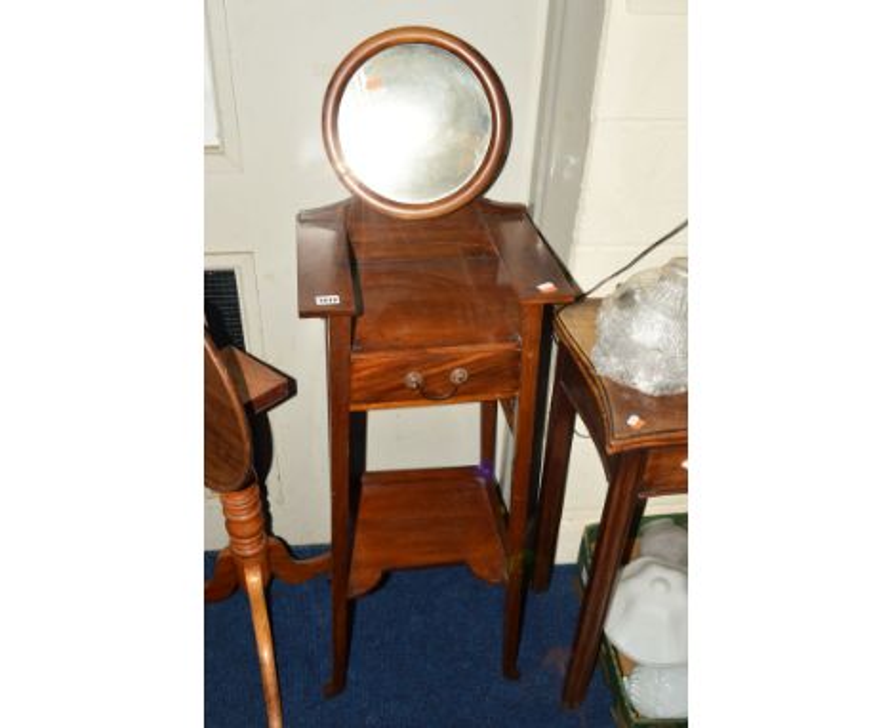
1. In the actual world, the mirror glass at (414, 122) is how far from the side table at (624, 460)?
0.68 m
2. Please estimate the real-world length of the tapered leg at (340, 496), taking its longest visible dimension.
0.66 m
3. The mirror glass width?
0.26 m
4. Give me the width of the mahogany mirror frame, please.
0.32 m
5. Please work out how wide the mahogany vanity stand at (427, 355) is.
0.37 m
